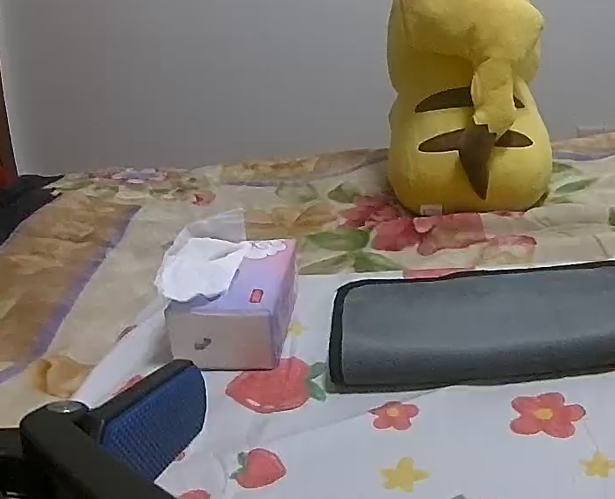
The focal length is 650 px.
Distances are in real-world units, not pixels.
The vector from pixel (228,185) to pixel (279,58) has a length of 86.2 cm.
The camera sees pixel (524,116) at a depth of 85.8 cm.
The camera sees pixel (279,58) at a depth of 182.3 cm.
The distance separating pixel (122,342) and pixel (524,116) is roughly 61.3 cm.
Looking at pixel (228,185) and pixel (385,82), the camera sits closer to pixel (228,185).
